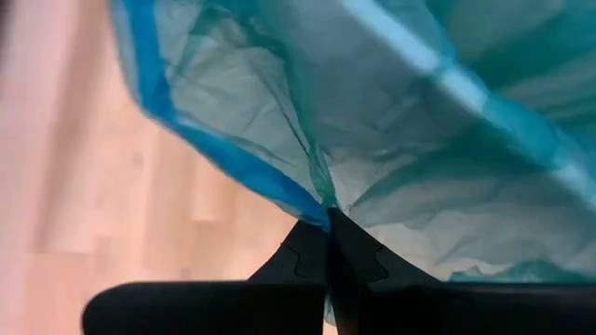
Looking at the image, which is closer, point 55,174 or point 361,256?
point 361,256

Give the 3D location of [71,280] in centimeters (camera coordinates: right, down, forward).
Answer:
(-20.5, 9.8, 26.7)

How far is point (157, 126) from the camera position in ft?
1.01

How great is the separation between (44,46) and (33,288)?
0.23 m

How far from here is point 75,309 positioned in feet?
0.87

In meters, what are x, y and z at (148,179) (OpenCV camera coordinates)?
(-0.150, 0.009, 0.297)

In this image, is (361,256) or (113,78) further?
(113,78)

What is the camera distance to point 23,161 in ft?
0.88

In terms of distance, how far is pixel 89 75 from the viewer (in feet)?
0.97

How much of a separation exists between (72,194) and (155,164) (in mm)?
76

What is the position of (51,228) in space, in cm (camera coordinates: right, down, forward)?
(-22.3, 5.2, 26.8)

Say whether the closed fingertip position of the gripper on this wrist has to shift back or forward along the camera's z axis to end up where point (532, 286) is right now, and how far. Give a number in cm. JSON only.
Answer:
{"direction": "back", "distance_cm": 7.4}

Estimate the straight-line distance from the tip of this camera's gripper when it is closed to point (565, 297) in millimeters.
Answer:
77

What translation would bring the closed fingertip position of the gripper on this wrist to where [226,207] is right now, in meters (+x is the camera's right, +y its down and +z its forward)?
(-0.087, 0.020, 0.206)

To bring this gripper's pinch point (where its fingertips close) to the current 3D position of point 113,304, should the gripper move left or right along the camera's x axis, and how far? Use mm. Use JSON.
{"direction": "left", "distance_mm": 32}

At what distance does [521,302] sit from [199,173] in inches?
12.07

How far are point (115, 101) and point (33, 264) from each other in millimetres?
163

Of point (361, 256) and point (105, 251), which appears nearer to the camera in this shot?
point (361, 256)

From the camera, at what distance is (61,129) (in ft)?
0.92

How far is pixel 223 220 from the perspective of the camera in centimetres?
31.3

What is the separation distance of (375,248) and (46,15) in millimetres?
386

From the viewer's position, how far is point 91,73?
29.6 centimetres

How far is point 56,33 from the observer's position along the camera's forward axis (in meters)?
0.29

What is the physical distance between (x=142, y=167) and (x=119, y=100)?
7.1 centimetres

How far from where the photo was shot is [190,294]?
0.03m
